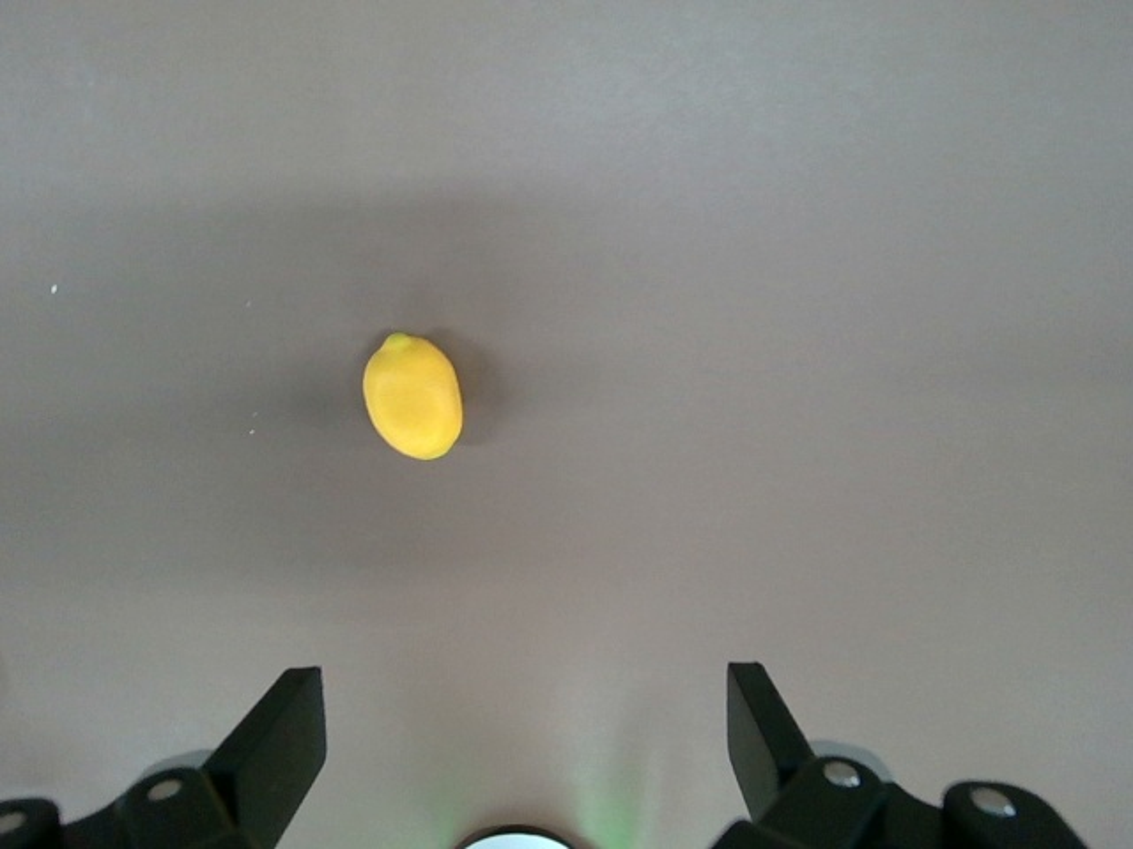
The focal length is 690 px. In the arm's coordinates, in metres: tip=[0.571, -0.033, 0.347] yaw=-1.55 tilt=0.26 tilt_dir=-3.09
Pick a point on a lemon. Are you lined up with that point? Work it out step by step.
Lemon: at (411, 390)
Spot straight below the gripper: (546, 331)
Error right in the image: about -0.089 m
Error up in the image: about -0.027 m
Image right, in the arm's axes = (cos(yaw), sin(yaw)) = (cos(-1.55), sin(-1.55)) = (0.021, -1.000)
Image up, in the arm's axes = (-sin(yaw), cos(yaw)) = (1.000, 0.021)
Move = error right * image right + error up * image up = -0.089 * (0.021, -1.000) + (-0.027) * (1.000, 0.021) = (-0.029, 0.088) m
Goal = tip + move = (0.571, -0.033) + (-0.029, 0.088) = (0.542, 0.055) m
Length of the move = sqrt((-0.029)^2 + 0.088^2) = 0.093 m
Lined up (within 0.02 m)? 0.093 >= 0.02, so no
